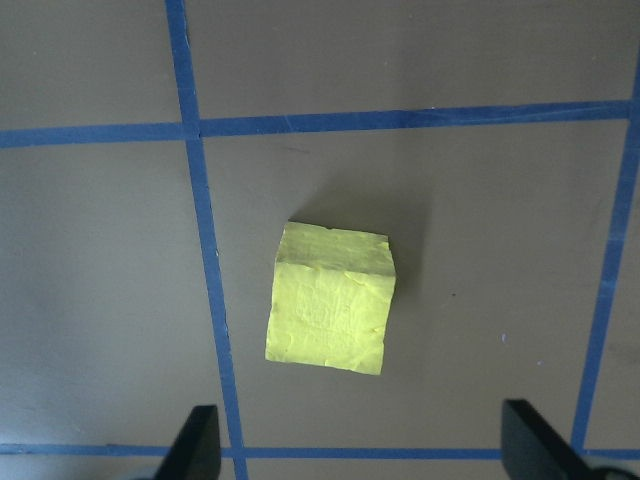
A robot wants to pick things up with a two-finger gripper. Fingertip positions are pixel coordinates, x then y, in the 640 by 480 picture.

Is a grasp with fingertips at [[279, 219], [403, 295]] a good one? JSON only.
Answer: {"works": true}

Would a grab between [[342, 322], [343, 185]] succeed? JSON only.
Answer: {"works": false, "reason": "finger_hits_object"}

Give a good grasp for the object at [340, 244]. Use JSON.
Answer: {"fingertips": [[259, 283], [403, 301]]}

